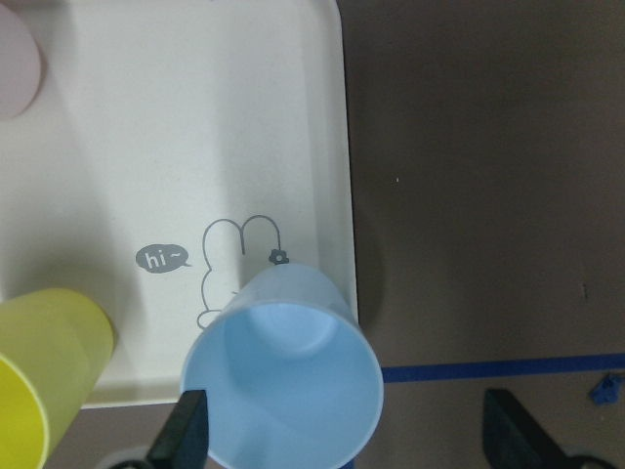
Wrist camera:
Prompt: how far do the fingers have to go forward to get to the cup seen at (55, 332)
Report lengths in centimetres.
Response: 4 cm

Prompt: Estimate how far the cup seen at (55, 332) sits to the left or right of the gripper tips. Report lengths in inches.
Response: left 5 in

